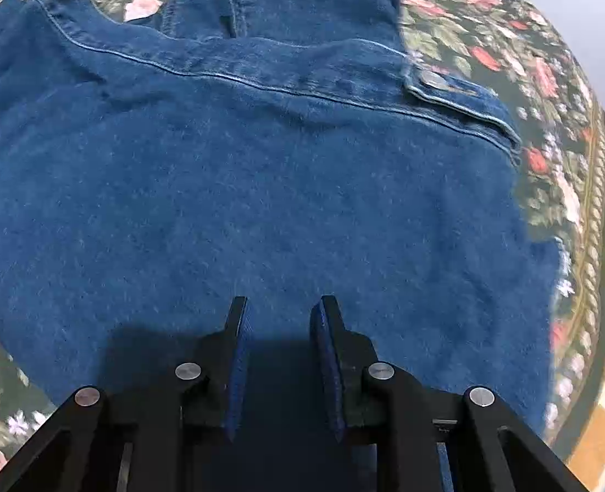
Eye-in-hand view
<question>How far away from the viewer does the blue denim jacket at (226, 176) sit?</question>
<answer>It's 15.5 centimeters away.</answer>
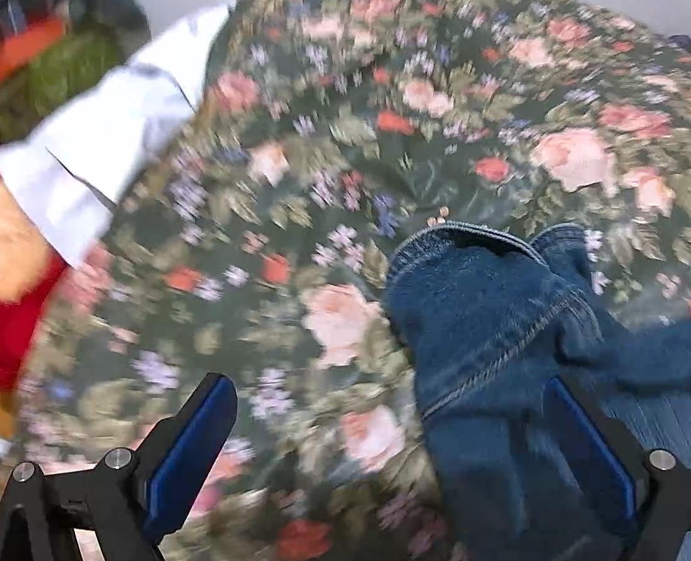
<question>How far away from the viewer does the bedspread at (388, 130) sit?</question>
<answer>It's 25.6 centimeters away.</answer>
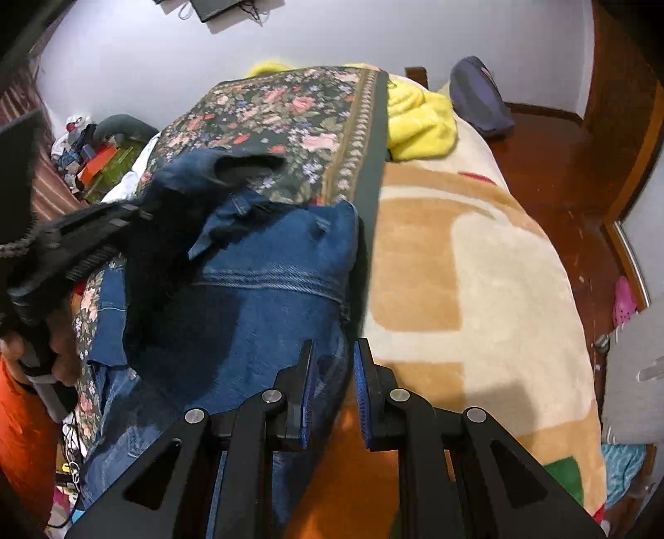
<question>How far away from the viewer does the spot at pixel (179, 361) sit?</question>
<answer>It's 15.6 centimeters away.</answer>
